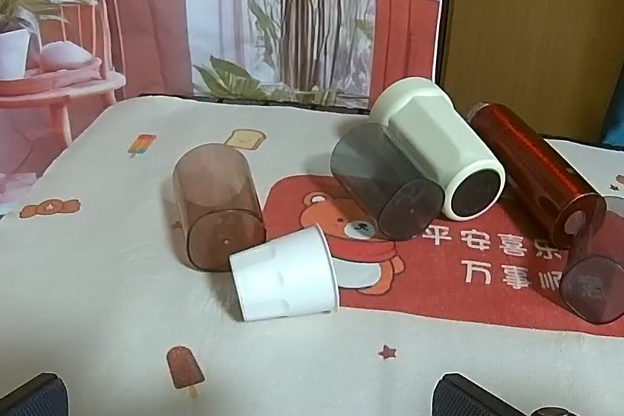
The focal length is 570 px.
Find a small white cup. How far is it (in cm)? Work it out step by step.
Pixel: (286, 275)
Endpoints: (236, 290), (332, 266)
Apparent size = √((332 − 236)² + (290 − 266)²) = 99 px
Real size ≈ 6.6 cm
Distance = focal length × real size ÷ apparent size = 570 × 6.6 ÷ 99 = 38.0 cm
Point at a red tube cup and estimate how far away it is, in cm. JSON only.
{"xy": [536, 168], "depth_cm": 47.8}
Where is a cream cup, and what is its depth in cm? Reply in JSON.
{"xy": [440, 157], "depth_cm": 46.6}
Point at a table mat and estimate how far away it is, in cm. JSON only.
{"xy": [304, 414], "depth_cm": 34.3}
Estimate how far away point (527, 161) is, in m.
0.489
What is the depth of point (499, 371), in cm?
35.9
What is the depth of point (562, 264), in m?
0.441
